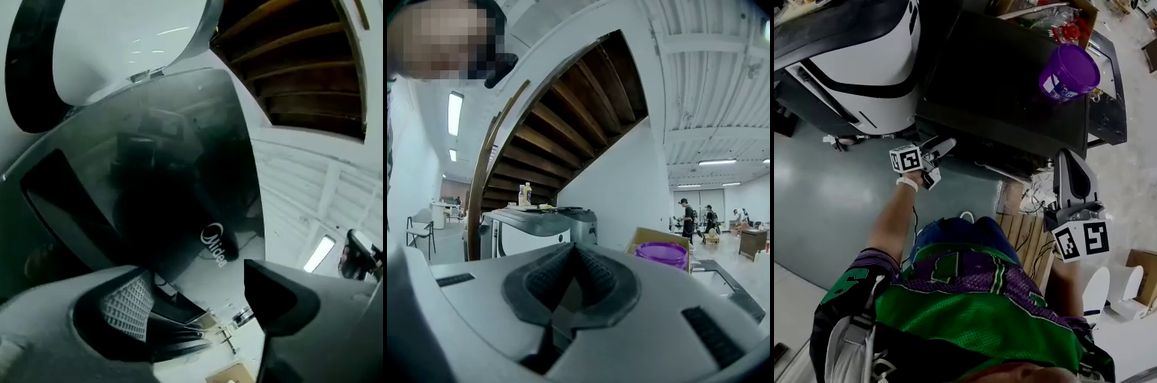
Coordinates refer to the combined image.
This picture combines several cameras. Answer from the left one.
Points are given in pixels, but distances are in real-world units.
direct distance pixel (322, 243)–pixel (284, 171): 4 ft.
true distance pixel (258, 121) to pixel (309, 262): 9 ft.
straight-line distance pixel (304, 154) to pixel (287, 148): 1 ft.
less depth (pixel (309, 262) vs pixel (309, 125)): Pixel (309, 125).
